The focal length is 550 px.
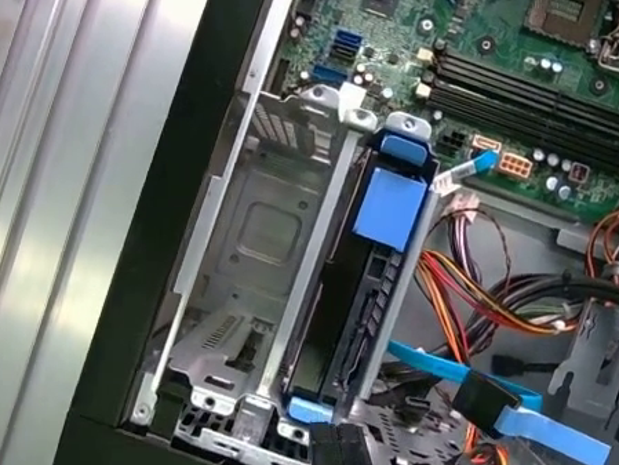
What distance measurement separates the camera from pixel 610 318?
0.30 meters

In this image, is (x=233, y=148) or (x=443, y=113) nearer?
(x=233, y=148)

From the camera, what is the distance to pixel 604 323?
0.30 m

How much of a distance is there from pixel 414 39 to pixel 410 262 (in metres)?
0.19

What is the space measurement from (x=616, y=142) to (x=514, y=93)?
7.1cm

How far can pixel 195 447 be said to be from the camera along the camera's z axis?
199 mm

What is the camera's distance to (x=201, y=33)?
0.19m

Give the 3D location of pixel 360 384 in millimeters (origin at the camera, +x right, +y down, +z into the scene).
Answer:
(20, 61, 218)

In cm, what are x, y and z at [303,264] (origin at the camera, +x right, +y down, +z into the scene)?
(-0.2, 1.2, 21.1)

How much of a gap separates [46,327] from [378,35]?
29.5cm

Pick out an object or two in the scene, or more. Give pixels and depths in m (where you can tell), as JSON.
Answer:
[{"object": "drive cage", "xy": [247, 231], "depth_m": 0.362}, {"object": "blue cable", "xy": [508, 402]}]

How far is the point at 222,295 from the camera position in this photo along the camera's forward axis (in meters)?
0.36

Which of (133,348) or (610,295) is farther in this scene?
(610,295)

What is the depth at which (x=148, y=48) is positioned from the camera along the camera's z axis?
36.4 centimetres

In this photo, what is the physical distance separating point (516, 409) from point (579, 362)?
0.592 feet

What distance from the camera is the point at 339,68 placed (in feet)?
1.13

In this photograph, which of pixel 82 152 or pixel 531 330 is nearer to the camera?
pixel 531 330

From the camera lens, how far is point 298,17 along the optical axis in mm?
335
